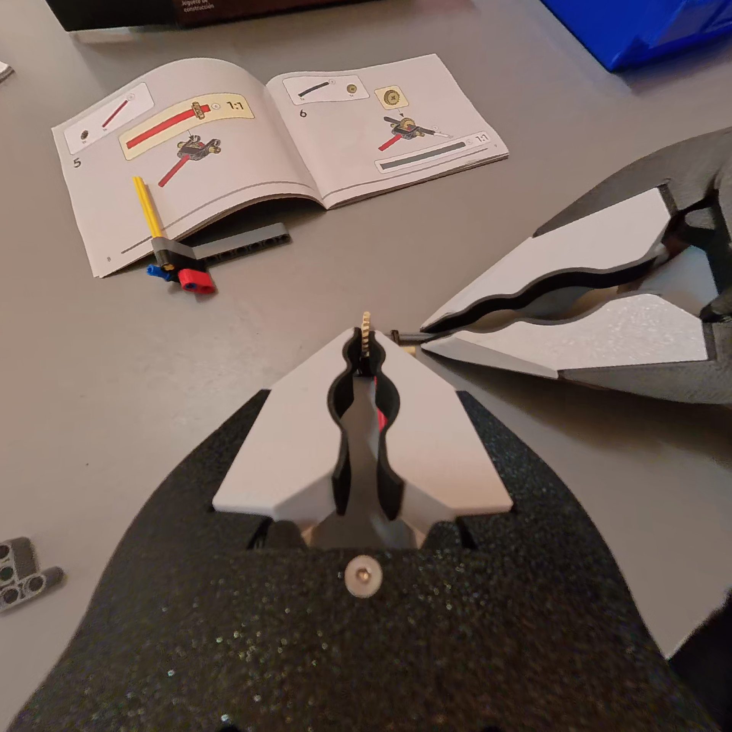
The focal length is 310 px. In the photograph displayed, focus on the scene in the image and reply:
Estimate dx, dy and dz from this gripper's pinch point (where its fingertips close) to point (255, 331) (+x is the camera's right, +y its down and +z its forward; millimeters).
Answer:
(-57, -3, 6)

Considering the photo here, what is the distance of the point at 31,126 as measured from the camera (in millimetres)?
175

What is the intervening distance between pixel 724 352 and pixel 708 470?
4.75 inches

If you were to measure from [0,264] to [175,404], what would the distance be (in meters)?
0.114

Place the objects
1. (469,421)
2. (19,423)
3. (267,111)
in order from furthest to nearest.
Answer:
(267,111) → (19,423) → (469,421)

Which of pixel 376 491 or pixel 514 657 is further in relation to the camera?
pixel 376 491

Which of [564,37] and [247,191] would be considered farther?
[564,37]

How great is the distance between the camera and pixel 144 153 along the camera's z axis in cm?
16.3

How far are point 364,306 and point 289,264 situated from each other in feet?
0.158

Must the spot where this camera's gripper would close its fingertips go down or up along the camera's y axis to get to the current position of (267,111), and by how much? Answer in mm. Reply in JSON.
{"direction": "up", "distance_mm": 140}

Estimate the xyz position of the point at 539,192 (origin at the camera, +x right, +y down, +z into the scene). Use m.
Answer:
(0.118, -0.118, 0.208)

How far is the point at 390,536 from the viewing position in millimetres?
139

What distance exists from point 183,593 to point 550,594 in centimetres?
6.0

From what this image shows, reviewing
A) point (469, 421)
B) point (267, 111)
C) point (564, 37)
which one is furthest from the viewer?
point (564, 37)

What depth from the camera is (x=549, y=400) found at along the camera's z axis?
0.549 ft

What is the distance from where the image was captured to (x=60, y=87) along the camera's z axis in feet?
0.606

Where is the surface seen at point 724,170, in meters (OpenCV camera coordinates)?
(0.113, -0.062, 0.097)

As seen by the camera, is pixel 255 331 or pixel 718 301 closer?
pixel 718 301

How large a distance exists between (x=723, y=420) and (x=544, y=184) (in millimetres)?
180

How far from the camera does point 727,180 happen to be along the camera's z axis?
96 millimetres

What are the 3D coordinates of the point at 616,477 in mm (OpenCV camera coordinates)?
(130, 58, 160)

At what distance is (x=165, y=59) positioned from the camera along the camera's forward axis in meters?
0.201

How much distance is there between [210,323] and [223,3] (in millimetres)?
228

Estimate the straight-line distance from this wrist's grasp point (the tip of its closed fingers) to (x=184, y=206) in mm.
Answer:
113

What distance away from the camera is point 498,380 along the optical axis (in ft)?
0.548

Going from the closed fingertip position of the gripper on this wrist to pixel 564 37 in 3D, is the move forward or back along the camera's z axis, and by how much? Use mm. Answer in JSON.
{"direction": "forward", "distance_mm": 108}

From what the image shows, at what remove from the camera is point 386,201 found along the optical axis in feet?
0.629
